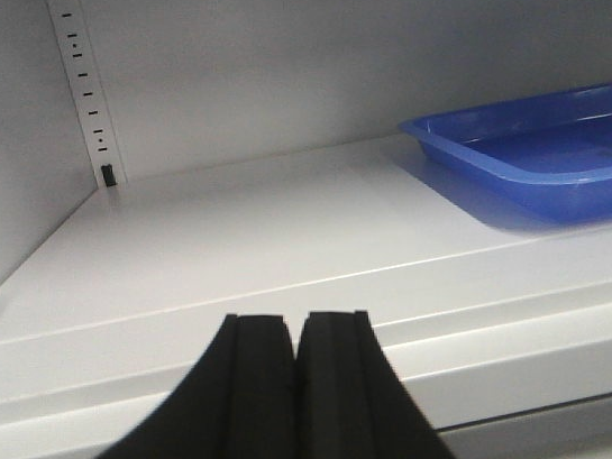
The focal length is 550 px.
What is the depth value of the point at <228, 382>?
A. 8.9 centimetres B. 2.1 centimetres C. 3.5 centimetres D. 5.5 centimetres
=> A
What is the depth value of the point at <133, 20>?
A. 55.9 centimetres B. 116.5 centimetres
=> A
What is the depth value of the point at <373, 19>?
A. 32.3 centimetres B. 17.7 centimetres C. 59.2 centimetres D. 108.3 centimetres
=> C
What is the depth value of the point at <44, 442>?
A. 6.0 centimetres B. 21.7 centimetres C. 11.4 centimetres
=> B
What is the depth value of the point at <381, 366>?
A. 40.8 centimetres B. 19.6 centimetres C. 9.4 centimetres
=> C
